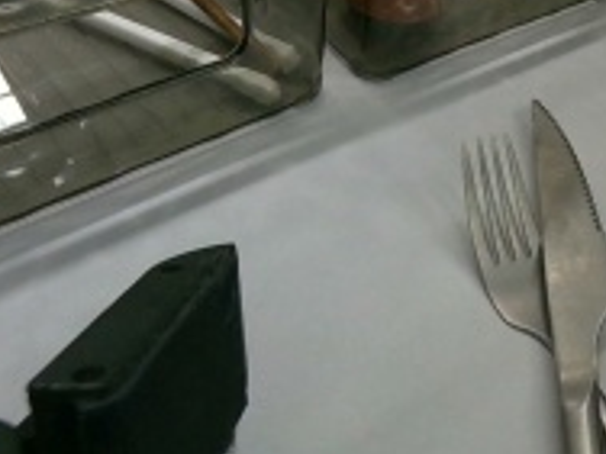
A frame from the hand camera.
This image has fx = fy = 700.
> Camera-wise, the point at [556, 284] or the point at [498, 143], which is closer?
The point at [556, 284]
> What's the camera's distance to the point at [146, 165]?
24.0 cm
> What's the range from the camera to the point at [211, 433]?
9.0 cm
